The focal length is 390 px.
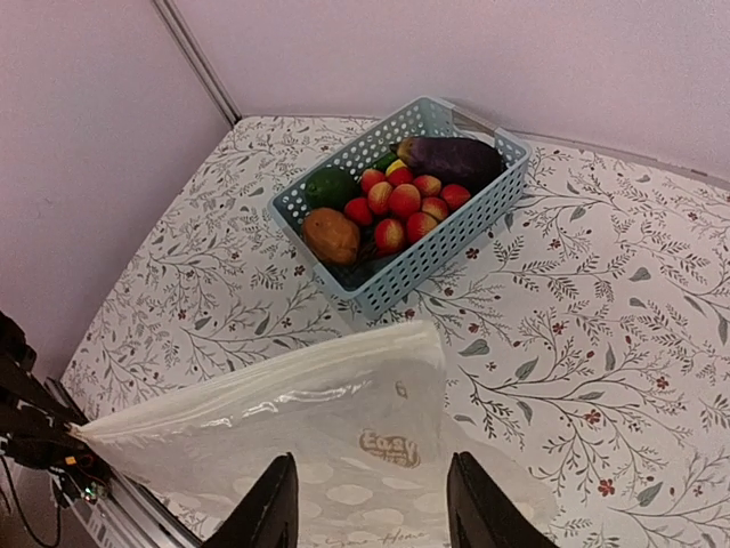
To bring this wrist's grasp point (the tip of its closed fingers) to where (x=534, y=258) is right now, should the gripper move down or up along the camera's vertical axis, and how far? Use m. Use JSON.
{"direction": "up", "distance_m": 0.069}

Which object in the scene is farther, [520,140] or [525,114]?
[525,114]

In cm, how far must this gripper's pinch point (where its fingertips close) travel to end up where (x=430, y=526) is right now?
26.9

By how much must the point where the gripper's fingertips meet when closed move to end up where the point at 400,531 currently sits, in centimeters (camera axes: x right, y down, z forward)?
(3.0, 18.2, 20.4)

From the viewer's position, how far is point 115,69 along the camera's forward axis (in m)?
0.581

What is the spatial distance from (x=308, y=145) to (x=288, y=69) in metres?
0.166

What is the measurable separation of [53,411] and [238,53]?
2.425 ft

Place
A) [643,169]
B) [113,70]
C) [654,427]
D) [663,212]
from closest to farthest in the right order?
[654,427], [663,212], [643,169], [113,70]

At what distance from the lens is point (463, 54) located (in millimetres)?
501

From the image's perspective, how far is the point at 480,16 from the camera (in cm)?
43.7

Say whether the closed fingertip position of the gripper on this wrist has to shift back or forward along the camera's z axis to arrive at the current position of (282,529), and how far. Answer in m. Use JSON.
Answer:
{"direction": "back", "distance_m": 0.017}

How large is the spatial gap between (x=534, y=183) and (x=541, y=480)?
0.384 metres

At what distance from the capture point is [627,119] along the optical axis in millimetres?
447

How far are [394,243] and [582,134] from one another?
1.194 feet

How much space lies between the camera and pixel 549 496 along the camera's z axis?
307 mm

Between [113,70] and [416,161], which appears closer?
[416,161]

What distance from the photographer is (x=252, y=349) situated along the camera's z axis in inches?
19.31

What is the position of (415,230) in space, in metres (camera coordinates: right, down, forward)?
(0.053, -0.046, 0.421)

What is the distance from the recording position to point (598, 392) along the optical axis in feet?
1.127

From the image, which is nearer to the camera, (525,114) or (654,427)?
(654,427)

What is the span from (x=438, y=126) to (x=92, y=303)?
0.740 metres

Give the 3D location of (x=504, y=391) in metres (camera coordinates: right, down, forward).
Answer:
(0.144, 0.124, 0.377)

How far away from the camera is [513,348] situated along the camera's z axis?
39.8 centimetres

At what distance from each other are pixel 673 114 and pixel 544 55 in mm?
206

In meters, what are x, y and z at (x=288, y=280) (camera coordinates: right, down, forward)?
(-0.110, 0.012, 0.535)

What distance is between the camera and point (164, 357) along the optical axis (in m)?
0.526

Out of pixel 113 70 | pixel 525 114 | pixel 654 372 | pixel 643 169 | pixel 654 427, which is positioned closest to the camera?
pixel 654 427
